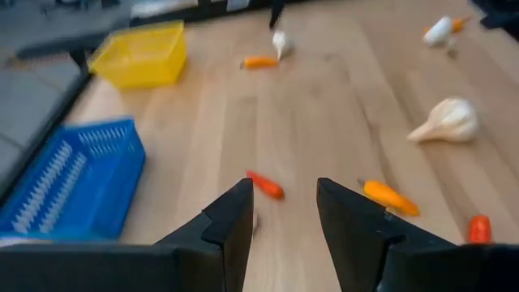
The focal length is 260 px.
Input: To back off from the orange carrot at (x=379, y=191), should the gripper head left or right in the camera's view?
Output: left
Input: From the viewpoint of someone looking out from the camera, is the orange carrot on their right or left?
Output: right
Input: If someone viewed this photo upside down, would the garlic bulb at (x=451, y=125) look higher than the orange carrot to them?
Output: no
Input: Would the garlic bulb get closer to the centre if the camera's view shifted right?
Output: yes
